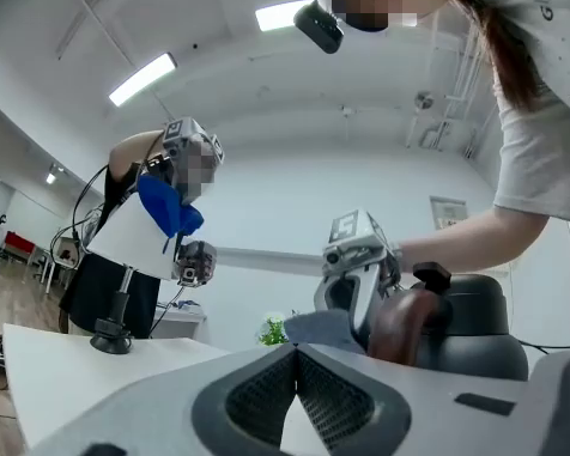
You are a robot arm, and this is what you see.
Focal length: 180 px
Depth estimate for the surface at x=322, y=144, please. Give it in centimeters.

233.7

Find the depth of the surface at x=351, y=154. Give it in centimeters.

213.7

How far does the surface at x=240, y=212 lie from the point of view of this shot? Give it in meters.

2.118

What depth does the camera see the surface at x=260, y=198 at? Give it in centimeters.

213.7

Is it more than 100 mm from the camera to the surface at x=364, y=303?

Yep.

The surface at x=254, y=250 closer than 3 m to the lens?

Yep.

